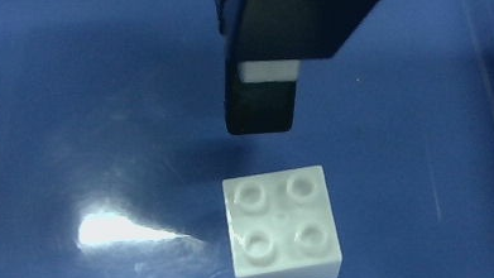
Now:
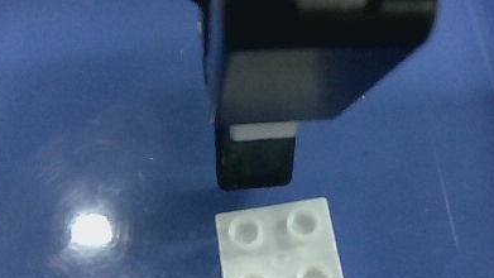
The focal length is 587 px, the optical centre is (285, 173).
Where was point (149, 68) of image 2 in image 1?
[161, 50]
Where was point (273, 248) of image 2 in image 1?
[274, 208]
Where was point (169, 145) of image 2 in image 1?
[179, 120]
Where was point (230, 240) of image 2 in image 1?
[236, 202]
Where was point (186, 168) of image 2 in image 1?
[194, 140]
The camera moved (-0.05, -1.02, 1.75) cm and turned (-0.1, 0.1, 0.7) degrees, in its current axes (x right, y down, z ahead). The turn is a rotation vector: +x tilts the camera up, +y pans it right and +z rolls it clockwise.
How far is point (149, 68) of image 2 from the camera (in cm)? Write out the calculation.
Match in image 1: (161, 50)
Lens distortion: small
With the camera's turn undone = (161, 50) rotated by (0.1, -0.1, -0.7) degrees = (158, 50)
Disparity in y = 50 - 68 = -18 px
Pixels from centre = 50 - 173 = -123 px
Depth = (focal length · move down - pixels from centre · move ahead) / disparity = (587 · (-1.02) - (-123) · 1.75) / (-18) = (-598.74 - (-215.25)) / (-18) = -383.49 / (-18) = 21.3 cm
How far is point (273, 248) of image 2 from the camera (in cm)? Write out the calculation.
Match in image 1: (274, 208)
Lens distortion: small
With the camera's turn undone = (274, 208) rotated by (0.1, -0.1, -0.7) degrees = (273, 207)
Disparity in y = 207 - 248 = -41 px
Pixels from centre = 207 - 173 = 34 px
Depth = (focal length · move down - pixels from centre · move ahead) / disparity = (587 · (-1.02) - 34 · 1.75) / (-41) = (-598.74 - 59.5) / (-41) = -658.24 / (-41) = 16.1 cm
